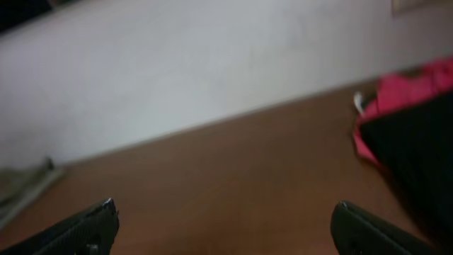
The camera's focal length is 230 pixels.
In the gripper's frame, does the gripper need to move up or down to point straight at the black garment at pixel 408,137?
down
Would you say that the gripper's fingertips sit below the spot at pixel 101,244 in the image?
no
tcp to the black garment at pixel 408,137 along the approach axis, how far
20.7 centimetres
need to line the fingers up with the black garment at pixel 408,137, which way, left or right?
right
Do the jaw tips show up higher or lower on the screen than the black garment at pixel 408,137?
lower
